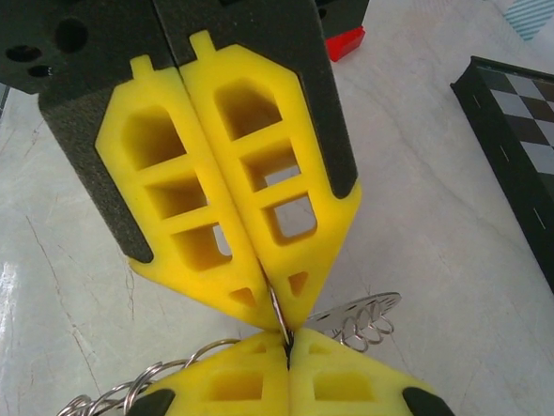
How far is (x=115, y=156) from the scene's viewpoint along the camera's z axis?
7.0cm

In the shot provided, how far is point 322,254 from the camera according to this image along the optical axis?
7.8 cm

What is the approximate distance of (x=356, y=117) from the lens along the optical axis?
0.379 meters

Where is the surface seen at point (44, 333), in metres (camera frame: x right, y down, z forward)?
(-0.128, 0.069, 0.202)

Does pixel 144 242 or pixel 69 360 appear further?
pixel 69 360

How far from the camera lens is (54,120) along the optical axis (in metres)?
0.068

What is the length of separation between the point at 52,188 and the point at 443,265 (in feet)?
0.984

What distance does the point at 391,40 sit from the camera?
0.494 meters

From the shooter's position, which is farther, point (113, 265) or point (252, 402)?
point (113, 265)

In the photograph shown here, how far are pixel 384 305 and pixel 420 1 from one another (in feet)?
1.817

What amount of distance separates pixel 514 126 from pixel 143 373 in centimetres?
39.9

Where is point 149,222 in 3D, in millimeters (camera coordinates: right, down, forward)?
(-25, 3, 74)

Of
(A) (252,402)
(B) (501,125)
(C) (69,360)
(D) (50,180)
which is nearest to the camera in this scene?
(A) (252,402)

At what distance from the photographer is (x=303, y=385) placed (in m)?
0.065

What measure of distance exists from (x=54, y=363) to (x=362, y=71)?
1.325 ft

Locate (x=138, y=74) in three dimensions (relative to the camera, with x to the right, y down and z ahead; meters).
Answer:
(-0.025, -0.024, 0.066)

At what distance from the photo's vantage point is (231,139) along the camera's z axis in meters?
0.071

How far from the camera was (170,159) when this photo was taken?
2.98 inches

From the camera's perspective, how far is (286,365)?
72 mm

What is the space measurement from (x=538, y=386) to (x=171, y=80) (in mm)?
320

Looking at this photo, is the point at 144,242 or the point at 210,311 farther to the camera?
the point at 210,311

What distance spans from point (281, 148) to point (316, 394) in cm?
4.8

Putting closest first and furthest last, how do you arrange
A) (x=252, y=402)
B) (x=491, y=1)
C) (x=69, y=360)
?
(x=252, y=402) → (x=69, y=360) → (x=491, y=1)
